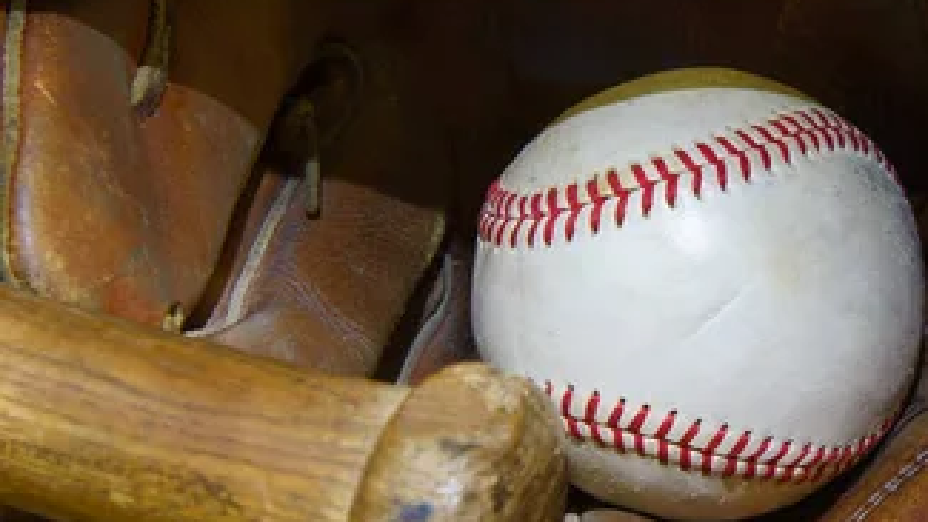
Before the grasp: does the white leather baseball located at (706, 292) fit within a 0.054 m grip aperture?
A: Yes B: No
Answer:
B
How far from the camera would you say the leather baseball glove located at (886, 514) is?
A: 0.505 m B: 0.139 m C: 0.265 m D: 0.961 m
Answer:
A
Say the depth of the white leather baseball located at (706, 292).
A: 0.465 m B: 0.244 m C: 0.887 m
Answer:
A
